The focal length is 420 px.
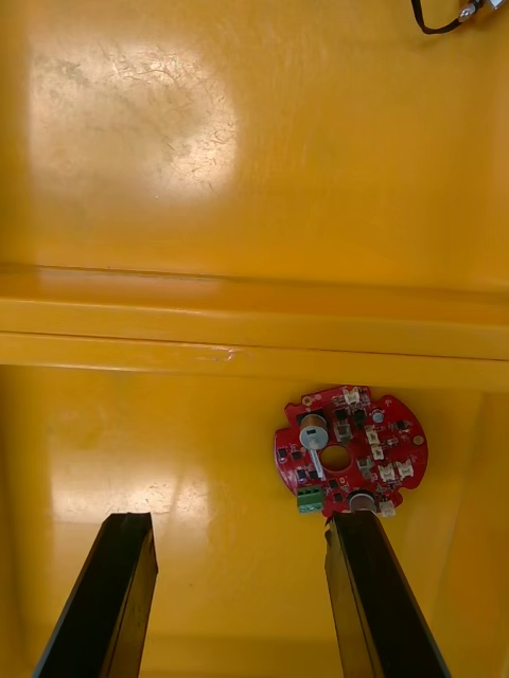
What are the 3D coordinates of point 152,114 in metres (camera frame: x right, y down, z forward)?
(-0.048, -0.111, 0.215)

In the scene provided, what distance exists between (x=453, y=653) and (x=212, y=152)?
36.0cm

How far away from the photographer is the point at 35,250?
0.767 feet

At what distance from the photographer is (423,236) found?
0.748 feet

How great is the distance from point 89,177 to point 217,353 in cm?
12.4

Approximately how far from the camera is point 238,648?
0.307 m

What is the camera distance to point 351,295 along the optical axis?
0.712 feet

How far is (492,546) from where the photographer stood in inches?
9.51

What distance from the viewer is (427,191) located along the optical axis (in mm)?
222

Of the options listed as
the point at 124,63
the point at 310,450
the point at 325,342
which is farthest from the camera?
the point at 310,450

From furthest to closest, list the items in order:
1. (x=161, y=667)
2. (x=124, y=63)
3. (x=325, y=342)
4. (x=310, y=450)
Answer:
(x=161, y=667) > (x=310, y=450) > (x=124, y=63) > (x=325, y=342)

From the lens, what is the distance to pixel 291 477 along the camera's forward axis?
26.5 cm

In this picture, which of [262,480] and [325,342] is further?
[262,480]

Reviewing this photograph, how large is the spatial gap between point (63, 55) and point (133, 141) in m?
0.052

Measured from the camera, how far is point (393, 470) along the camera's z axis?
0.818 feet

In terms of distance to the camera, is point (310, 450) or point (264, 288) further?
point (310, 450)

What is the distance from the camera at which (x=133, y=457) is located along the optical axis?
268mm

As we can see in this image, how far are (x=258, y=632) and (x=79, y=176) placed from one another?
1.089 ft

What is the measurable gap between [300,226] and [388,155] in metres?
0.058

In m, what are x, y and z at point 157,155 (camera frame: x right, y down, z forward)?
(-0.046, -0.092, 0.220)

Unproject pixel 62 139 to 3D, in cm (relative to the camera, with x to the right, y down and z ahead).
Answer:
(-9.6, -10.0, 21.8)

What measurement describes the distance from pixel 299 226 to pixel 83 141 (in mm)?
123

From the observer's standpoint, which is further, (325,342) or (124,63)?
(124,63)
